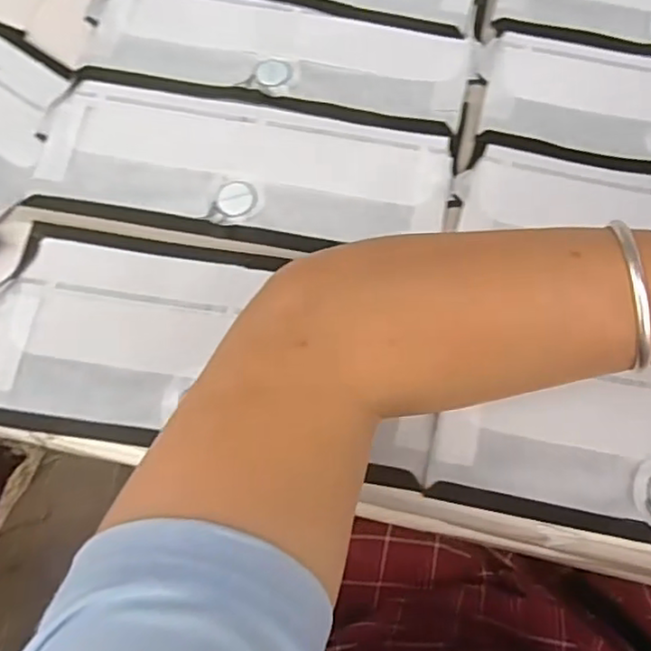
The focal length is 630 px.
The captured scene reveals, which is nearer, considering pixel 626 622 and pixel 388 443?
pixel 388 443

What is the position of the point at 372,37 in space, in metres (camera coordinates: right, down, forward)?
(0.031, -0.179, 0.381)

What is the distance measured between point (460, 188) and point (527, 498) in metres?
0.169

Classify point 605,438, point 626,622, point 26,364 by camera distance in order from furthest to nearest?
point 626,622
point 26,364
point 605,438

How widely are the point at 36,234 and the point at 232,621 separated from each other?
0.269 m

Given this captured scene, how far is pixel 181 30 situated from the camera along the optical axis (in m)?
0.398

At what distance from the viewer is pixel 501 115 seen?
356mm

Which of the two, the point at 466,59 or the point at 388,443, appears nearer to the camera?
the point at 388,443

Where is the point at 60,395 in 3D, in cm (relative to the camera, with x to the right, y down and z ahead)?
(-13.0, 3.4, 35.1)

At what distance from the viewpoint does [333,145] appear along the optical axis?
36.9cm

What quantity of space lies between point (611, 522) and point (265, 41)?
1.096 feet

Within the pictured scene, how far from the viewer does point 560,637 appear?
0.419 metres

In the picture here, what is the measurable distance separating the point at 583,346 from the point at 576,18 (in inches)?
9.86

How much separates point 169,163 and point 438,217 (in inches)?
6.18

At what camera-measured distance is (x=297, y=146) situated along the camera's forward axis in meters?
0.371

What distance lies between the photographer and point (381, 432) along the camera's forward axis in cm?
32.3

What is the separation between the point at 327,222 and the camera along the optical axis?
1.176ft

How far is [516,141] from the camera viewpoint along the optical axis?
352 mm

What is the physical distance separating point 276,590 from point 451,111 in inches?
11.01

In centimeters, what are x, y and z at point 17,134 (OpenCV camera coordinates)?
(-18.5, -11.9, 42.0)

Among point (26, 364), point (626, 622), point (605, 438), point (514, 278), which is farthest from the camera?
point (626, 622)

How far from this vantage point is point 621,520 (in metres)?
0.288
